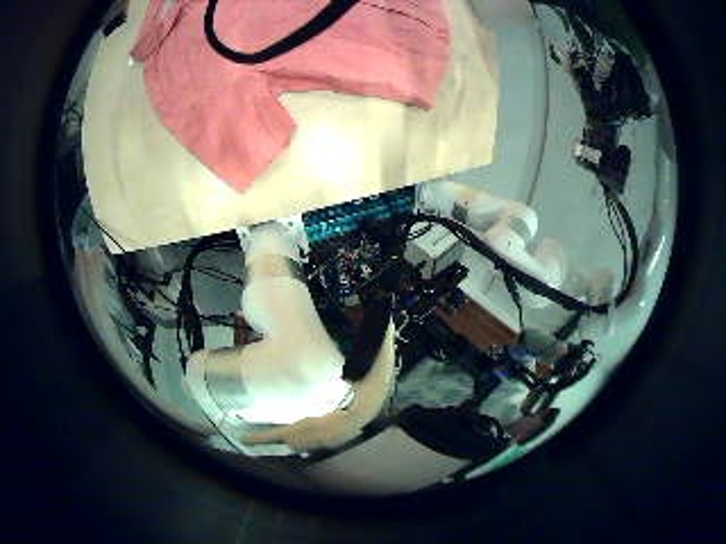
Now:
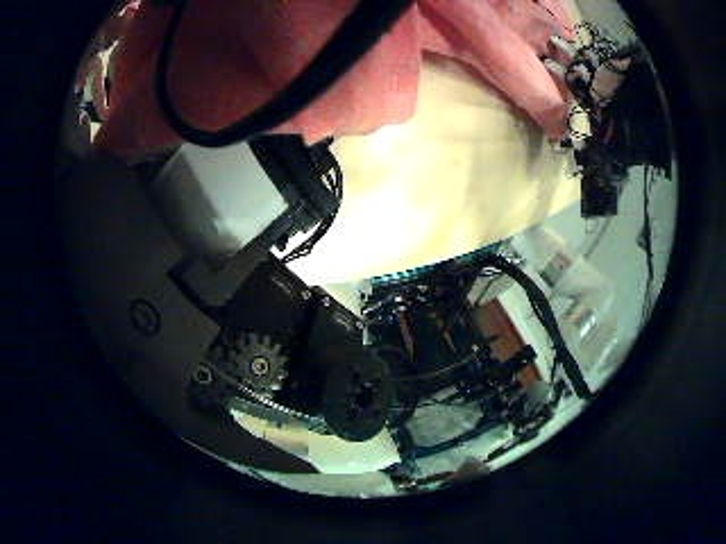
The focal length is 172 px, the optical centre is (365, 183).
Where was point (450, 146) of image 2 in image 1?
[337, 110]
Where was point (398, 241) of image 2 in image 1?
[314, 175]
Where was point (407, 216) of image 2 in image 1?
[317, 155]
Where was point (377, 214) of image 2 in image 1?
[297, 152]
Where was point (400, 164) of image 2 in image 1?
[308, 119]
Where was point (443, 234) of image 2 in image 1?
[347, 173]
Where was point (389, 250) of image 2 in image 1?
[309, 183]
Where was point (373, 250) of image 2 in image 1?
[298, 182]
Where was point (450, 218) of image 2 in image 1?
[348, 160]
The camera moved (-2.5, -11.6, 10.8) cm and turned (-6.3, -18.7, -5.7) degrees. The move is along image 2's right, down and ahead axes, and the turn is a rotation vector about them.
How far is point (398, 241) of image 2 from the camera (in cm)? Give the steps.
Same point in image 1: (314, 175)
Lens distortion: small
With the camera's turn undone = (314, 175) rotated by (6.3, 18.7, 5.7) degrees = (373, 154)
Disparity in y = 154 − 241 = -87 px
Pixels from centre = 154 − 183 = -29 px
Depth = (focal length × move down − pixels from centre × move ahead) ÷ disparity = (172 × (-11.6) − (-29) × 10.8) ÷ (-87) = (-1995.2 − (-313.2)) ÷ (-87) = -1682 ÷ (-87) = 19.3 cm
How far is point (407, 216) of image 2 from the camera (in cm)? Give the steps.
Same point in image 1: (317, 155)
Lens distortion: small
With the camera's turn undone = (317, 155) rotated by (6.3, 18.7, 5.7) degrees = (378, 134)
Disparity in y = 134 − 216 = -82 px
Pixels from centre = 134 − 183 = -49 px
Depth = (focal length × move down − pixels from centre × move ahead) ÷ disparity = (172 × (-11.6) − (-49) × 10.8) ÷ (-82) = (-1995.2 − (-529.2)) ÷ (-82) = -1466 ÷ (-82) = 17.9 cm
